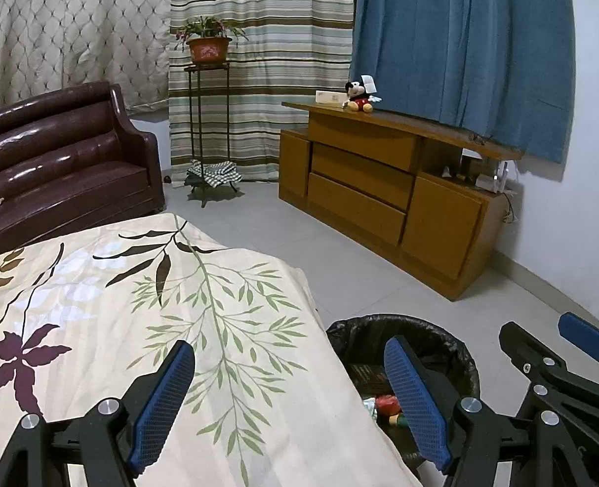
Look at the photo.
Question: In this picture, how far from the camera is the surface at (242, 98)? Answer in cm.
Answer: The camera is 202.7 centimeters from the surface at (242, 98).

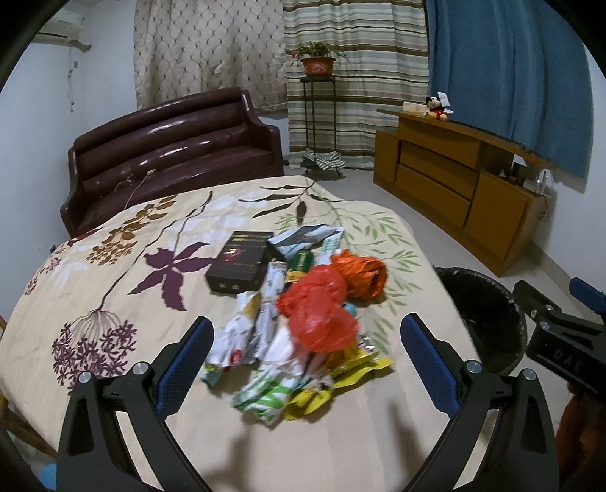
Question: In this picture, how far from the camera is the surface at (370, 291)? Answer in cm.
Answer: The camera is 21.2 centimeters from the surface at (370, 291).

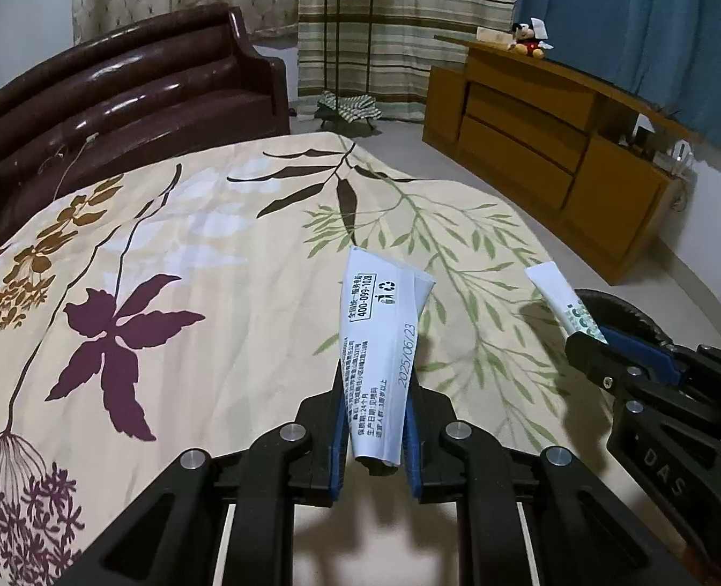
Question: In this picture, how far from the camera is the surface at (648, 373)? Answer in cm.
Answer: The camera is 9.0 centimeters from the surface at (648, 373).

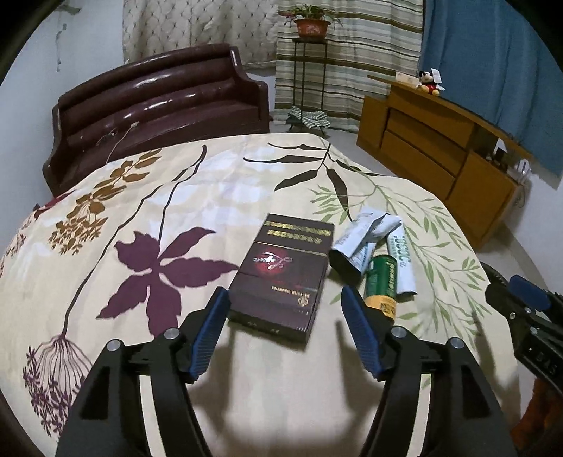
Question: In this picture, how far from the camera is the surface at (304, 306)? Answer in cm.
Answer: The camera is 12.0 centimeters from the surface at (304, 306).

